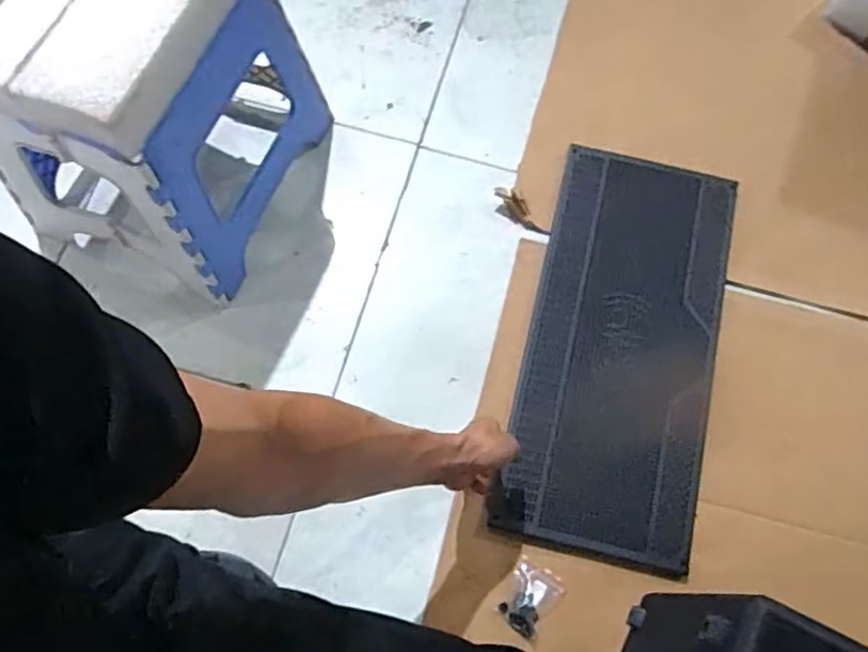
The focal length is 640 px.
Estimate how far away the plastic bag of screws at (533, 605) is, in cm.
72.4
